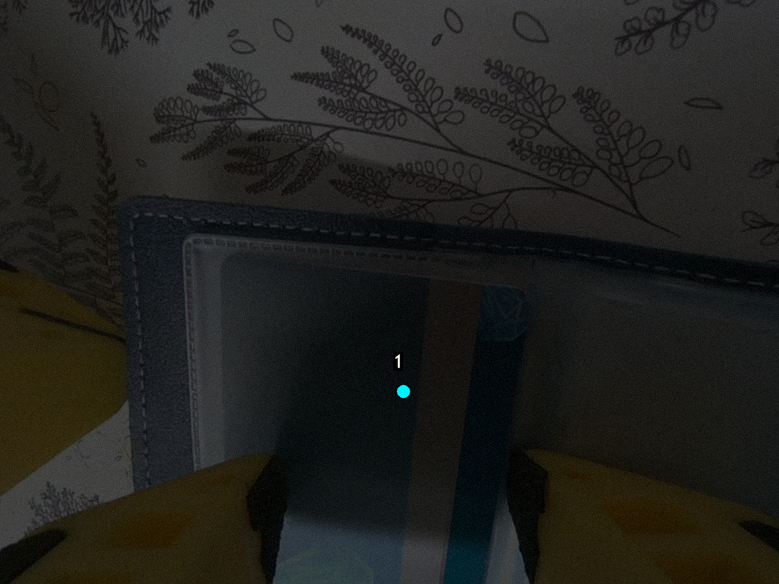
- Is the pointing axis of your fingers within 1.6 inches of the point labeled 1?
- Yes.
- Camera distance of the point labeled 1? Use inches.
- 3 inches.
